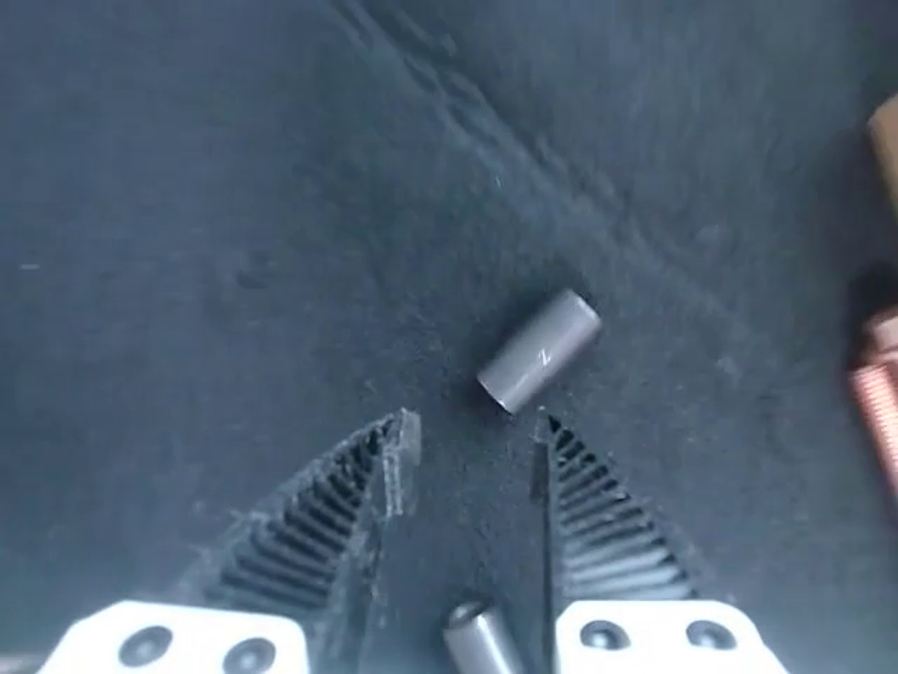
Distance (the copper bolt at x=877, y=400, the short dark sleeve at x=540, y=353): 0.09 m
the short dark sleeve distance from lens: 0.18 m
